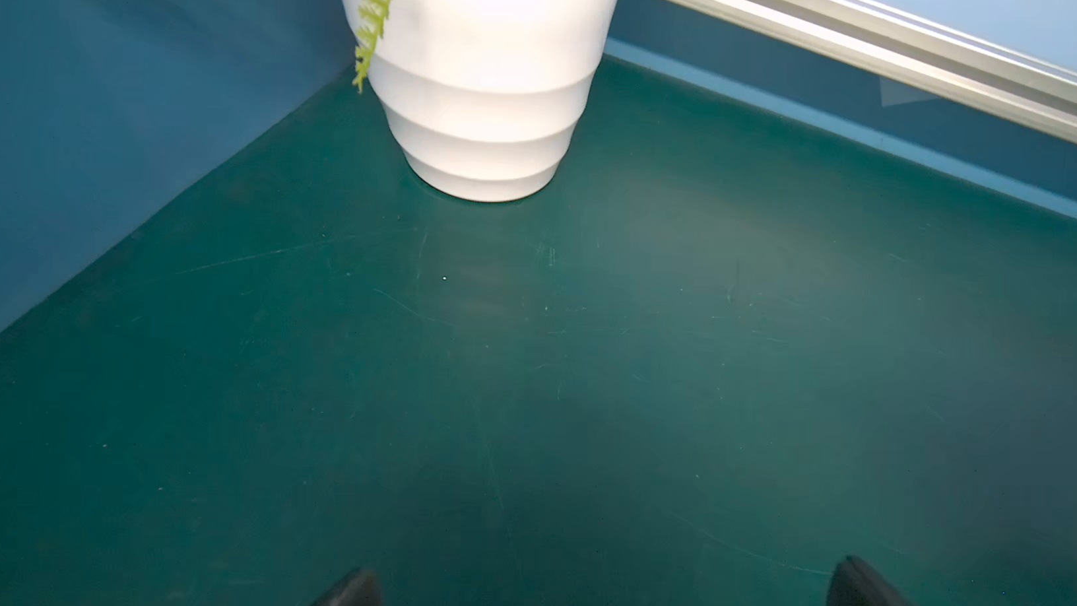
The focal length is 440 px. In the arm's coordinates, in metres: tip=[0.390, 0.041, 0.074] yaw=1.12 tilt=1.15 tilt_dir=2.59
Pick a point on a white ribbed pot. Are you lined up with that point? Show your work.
White ribbed pot: at (486, 72)
Where the gripper would land if lowered vertically: (560, 605)
Gap right in the image ≈ -0.049 m
Gap up in the image ≈ 0.162 m
Image right, in the arm's axes = (cos(yaw), sin(yaw)) = (cos(1.12), sin(1.12)) = (0.436, 0.900)
Image up, in the arm's axes = (-sin(yaw), cos(yaw)) = (-0.900, 0.436)
Move = gap right * image right + gap up * image up = -0.049 * (0.436, 0.900) + 0.162 * (-0.900, 0.436) = (-0.167, 0.027) m
Target = tip + move = (0.390, 0.041) + (-0.167, 0.027) = (0.223, 0.068) m
Distance to move = sqrt((-0.167)^2 + 0.027^2) = 0.169 m
Lined up (within 0.02 m)? 0.169 >= 0.02, so no
